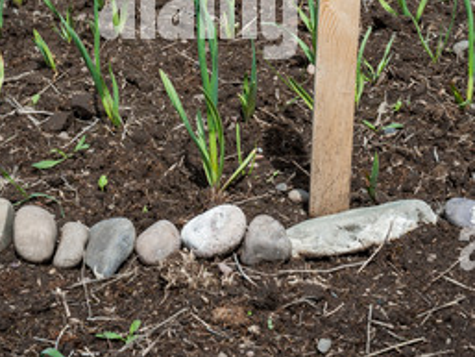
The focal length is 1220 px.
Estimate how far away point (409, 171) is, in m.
1.22
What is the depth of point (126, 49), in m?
1.45
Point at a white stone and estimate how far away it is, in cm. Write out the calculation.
Location: (357, 228)
Edge pixels: (291, 245), (433, 211)
Span in the image = sqrt((433 - 291)^2 + (245 - 211)^2) = 146 px
Actual span ≈ 13.6 cm
Depth = focal length * actual span / span in the image = 1220 * 13.6 / 146 = 113.6 cm
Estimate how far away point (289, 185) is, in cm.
122.3
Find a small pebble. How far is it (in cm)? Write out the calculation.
Location: (215, 232)
Edge pixels: (185, 245), (244, 217)
Span in the image = sqrt((244 - 185)^2 + (245 - 217)^2) = 65 px
Actual span ≈ 6.1 cm
Depth = focal length * actual span / span in the image = 1220 * 6.1 / 65 = 114.5 cm
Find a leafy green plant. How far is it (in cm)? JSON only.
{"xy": [209, 93], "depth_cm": 113.2}
